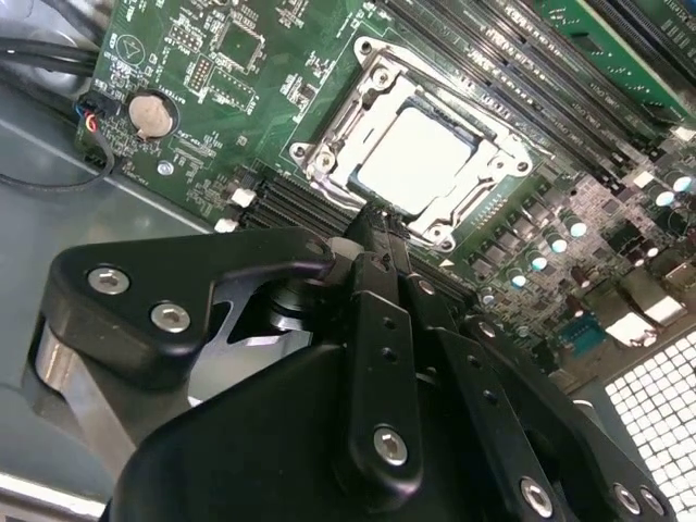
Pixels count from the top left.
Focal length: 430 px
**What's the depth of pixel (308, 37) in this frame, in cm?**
18.1 centimeters

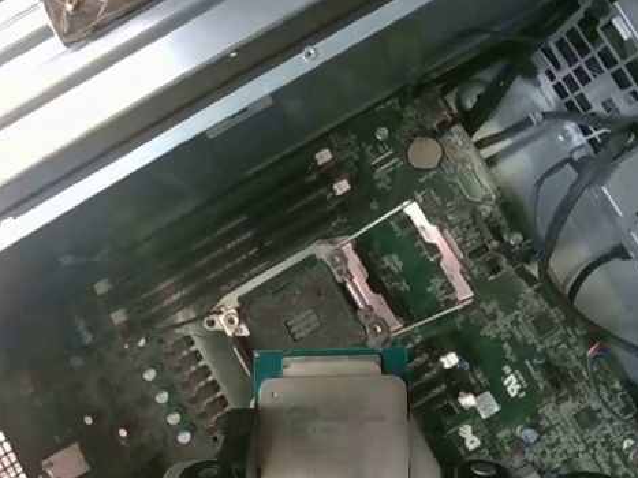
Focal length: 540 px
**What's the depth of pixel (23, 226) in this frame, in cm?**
17.6 centimeters

